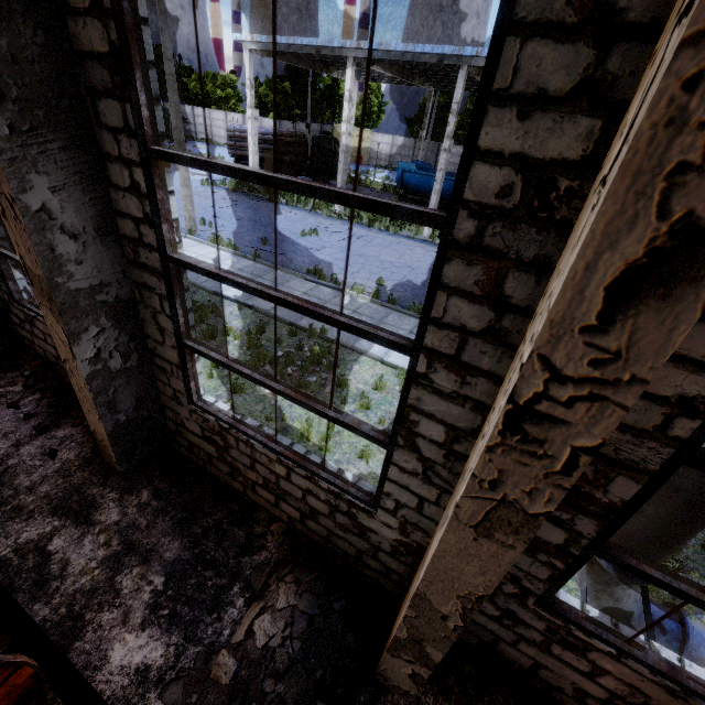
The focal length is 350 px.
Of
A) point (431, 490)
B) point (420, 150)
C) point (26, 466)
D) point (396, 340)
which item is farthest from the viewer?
point (420, 150)

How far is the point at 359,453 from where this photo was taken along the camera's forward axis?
6496 mm

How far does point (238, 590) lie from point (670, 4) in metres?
5.75

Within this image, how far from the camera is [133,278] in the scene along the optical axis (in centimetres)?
408

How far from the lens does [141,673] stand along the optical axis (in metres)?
3.60

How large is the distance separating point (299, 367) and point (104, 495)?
467 centimetres

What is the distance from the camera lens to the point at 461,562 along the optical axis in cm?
223

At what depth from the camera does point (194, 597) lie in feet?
13.6

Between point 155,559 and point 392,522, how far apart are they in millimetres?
3086

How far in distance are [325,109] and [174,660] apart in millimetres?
55831

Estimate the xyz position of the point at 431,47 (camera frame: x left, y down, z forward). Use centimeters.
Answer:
(-354, -1368, 1584)

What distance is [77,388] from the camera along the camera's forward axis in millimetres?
4320

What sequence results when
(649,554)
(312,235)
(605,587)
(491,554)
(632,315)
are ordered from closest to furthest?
(632,315) < (491,554) < (649,554) < (605,587) < (312,235)

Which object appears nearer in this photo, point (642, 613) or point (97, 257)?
point (97, 257)

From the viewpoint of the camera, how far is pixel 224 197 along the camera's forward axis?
2219cm

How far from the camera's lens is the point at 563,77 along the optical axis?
5.27 feet

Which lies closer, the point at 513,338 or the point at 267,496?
the point at 513,338

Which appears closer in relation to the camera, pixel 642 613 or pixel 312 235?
pixel 642 613

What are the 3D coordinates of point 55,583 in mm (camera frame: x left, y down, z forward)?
(3517, 2734, 4176)

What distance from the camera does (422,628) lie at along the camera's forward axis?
2.82m

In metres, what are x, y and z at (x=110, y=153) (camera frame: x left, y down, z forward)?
(2.28, -1.88, 3.33)

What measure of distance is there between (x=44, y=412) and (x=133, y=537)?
3084 mm

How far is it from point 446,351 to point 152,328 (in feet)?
12.1
